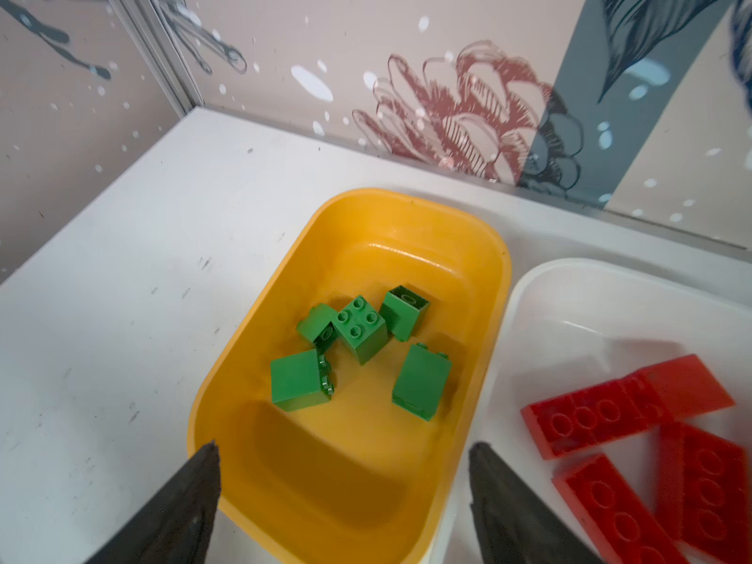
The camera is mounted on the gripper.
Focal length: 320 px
fingertips to the white plastic tub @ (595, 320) ... 245 millimeters
